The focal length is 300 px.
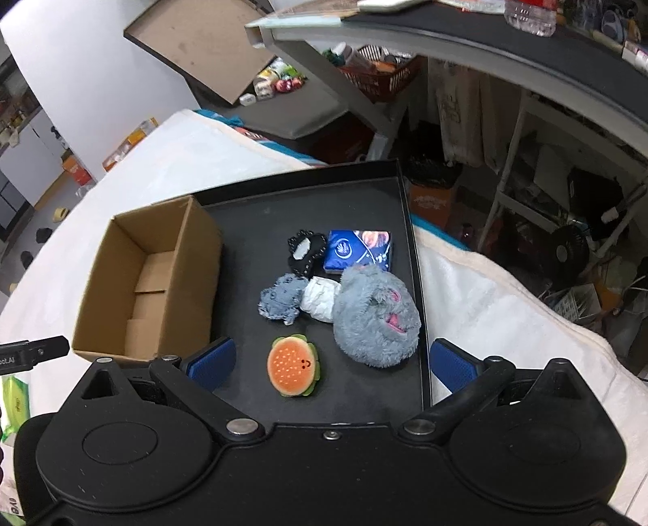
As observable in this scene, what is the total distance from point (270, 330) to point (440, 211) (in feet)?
2.035

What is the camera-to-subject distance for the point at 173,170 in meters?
0.549

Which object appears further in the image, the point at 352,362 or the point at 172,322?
the point at 352,362

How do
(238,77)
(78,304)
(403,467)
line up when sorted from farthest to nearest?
(238,77)
(78,304)
(403,467)

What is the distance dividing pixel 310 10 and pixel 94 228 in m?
0.624

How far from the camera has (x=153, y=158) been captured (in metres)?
0.605

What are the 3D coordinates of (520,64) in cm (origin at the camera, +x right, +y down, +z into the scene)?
(14.8, -16.1, 16.2)

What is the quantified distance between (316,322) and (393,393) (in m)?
0.113

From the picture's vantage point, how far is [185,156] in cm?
56.4

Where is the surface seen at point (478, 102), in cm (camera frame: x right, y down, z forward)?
(28.9, -32.4, 48.0)

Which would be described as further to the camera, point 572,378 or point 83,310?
point 83,310

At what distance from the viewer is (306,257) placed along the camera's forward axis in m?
0.339

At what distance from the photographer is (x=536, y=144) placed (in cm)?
56.4

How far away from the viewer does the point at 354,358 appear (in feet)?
0.860

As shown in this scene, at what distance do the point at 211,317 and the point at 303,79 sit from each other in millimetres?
728

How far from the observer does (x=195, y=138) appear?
59.2cm

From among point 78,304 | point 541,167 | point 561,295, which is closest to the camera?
point 78,304

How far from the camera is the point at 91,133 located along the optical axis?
1108 millimetres

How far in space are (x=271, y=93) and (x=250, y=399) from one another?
0.733 m

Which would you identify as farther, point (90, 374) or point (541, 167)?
point (541, 167)

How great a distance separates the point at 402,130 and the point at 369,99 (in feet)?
0.643

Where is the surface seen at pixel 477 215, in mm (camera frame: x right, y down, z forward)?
(477, -171, 900)

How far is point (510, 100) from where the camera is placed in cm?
44.3
